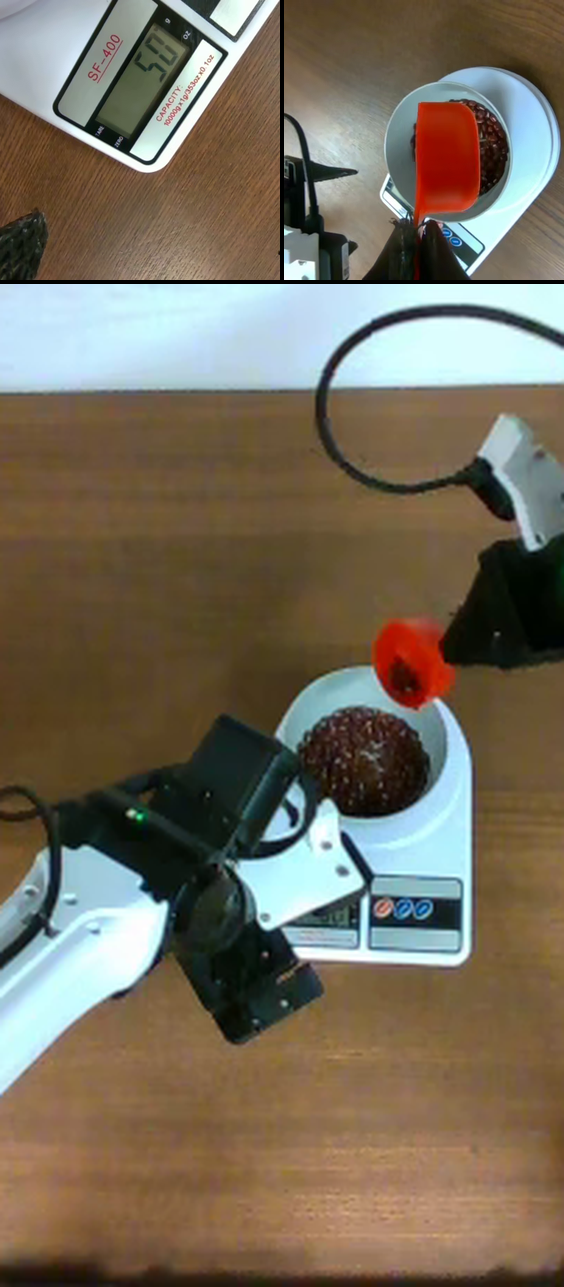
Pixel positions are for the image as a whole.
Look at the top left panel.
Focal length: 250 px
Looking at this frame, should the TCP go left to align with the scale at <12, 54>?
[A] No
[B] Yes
[B]
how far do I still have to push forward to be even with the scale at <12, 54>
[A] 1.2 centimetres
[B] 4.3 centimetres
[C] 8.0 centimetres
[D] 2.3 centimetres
[B]
